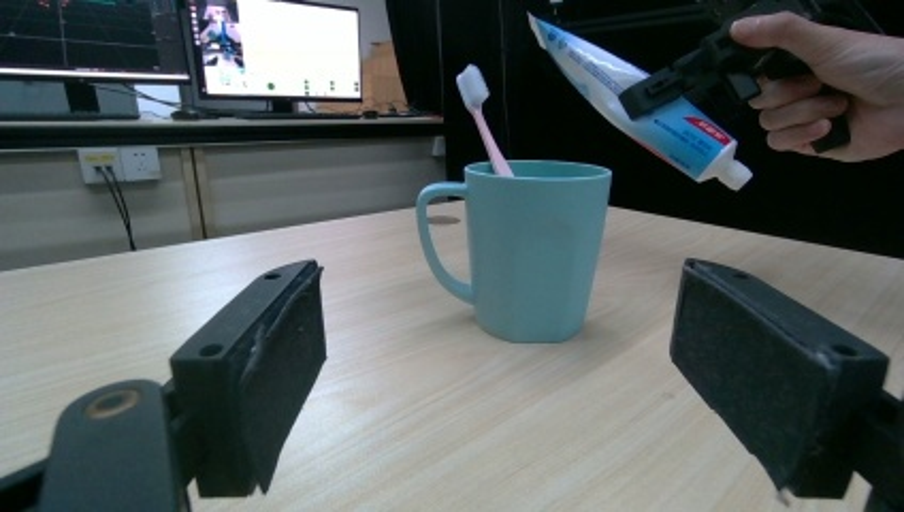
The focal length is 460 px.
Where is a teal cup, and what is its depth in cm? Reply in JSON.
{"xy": [536, 212], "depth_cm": 24.6}
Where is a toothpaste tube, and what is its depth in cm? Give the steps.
Position in the image: (676, 133)
Edge pixels: (538, 38), (749, 179)
Span in the image = sqrt((749 - 538)**2 + (179 - 38)**2) = 254 px
True span ~ 20.2 cm
Distance = focal length * true span / span in the image = 460 * 20.2 / 254 = 36.6 cm
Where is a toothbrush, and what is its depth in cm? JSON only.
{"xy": [472, 84], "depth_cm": 31.1}
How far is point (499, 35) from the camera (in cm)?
148.4
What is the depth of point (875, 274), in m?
0.405
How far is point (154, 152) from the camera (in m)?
1.242
